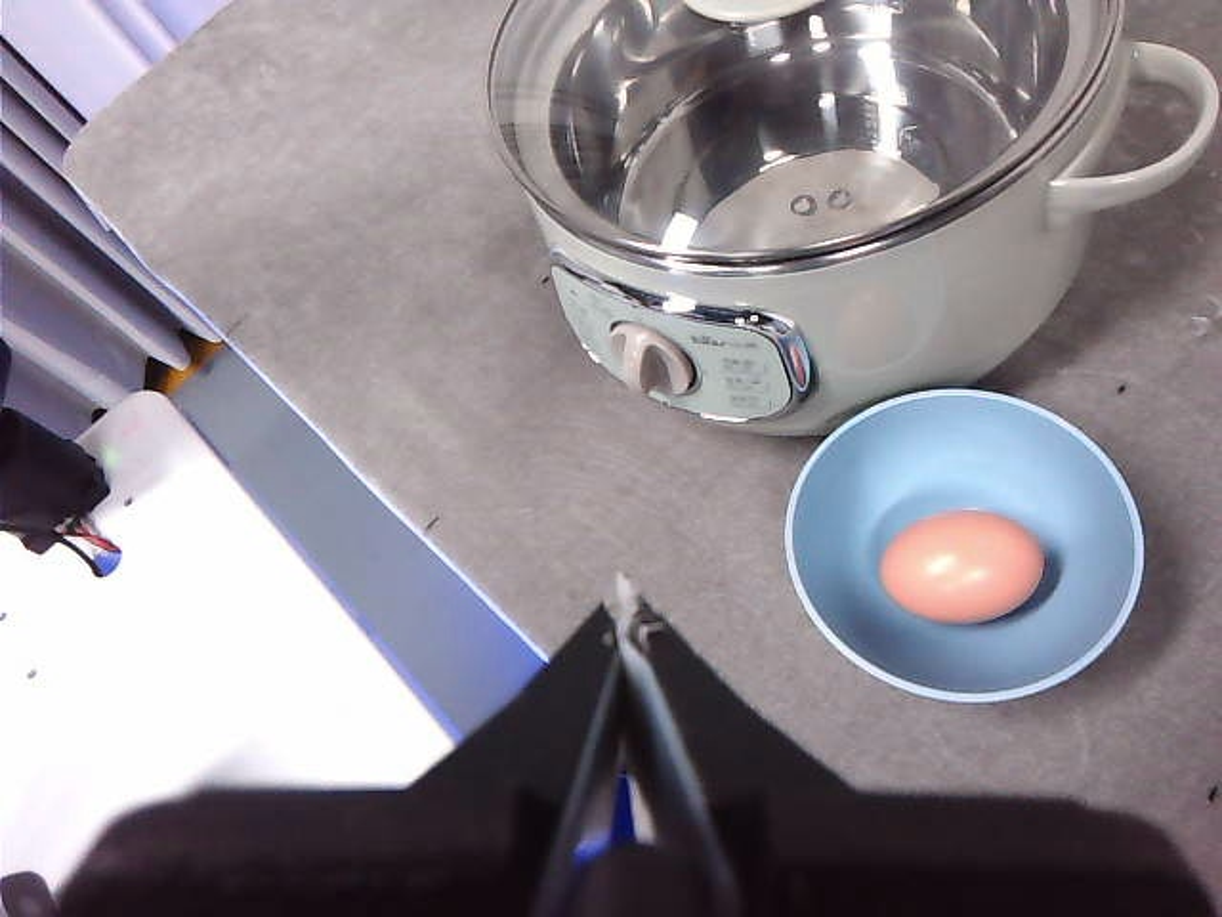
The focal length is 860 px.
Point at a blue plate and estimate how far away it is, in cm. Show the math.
Position in the image: (927, 453)
Opposite edges: (965, 390), (965, 702)
Apparent size = 702 − 390 = 312 px
True size ≈ 11.8 cm
Distance = focal length × true size ÷ apparent size = 860 × 11.8 ÷ 312 = 32.5 cm
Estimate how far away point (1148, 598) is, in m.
0.34
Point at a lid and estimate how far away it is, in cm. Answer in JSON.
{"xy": [676, 132], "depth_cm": 43.9}
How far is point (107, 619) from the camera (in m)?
0.48
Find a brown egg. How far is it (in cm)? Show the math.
Position in the image: (969, 564)
Opposite edges: (961, 511), (961, 623)
Apparent size = 623 − 511 = 112 px
True size ≈ 4.3 cm
Distance = focal length × true size ÷ apparent size = 860 × 4.3 ÷ 112 = 33.0 cm
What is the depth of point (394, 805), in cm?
5.6
